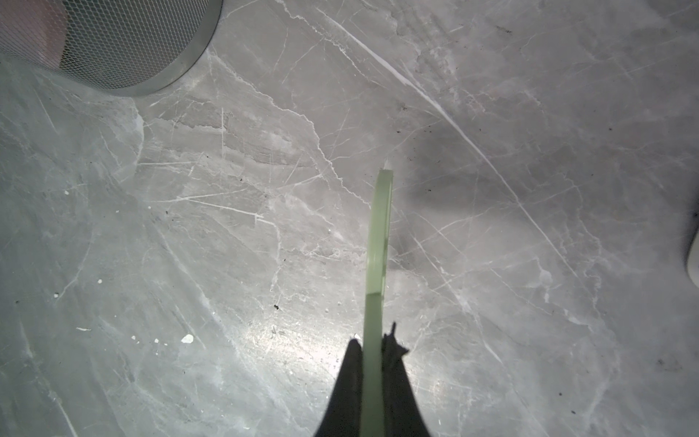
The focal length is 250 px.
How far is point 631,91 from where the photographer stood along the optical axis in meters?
0.216

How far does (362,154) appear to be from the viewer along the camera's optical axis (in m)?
0.241

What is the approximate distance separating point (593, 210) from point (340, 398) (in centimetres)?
26.0

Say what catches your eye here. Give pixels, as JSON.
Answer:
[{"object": "brush", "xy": [380, 227]}]

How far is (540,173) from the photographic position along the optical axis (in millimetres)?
221

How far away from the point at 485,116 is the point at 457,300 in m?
0.162

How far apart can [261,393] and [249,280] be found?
103 millimetres

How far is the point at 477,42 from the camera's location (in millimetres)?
234

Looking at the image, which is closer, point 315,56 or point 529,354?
point 529,354

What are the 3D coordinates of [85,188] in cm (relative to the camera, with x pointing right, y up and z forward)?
(-31.4, 2.4, 27.5)

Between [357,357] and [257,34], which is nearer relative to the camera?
[357,357]

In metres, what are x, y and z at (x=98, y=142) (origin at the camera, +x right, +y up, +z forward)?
(-0.302, 0.072, 0.276)

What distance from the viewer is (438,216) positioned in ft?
0.753

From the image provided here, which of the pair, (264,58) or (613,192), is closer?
(613,192)

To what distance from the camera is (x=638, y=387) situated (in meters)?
0.204

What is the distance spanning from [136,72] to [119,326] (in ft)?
0.811

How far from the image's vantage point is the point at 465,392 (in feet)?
0.719

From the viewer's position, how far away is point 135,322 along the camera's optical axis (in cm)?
25.9
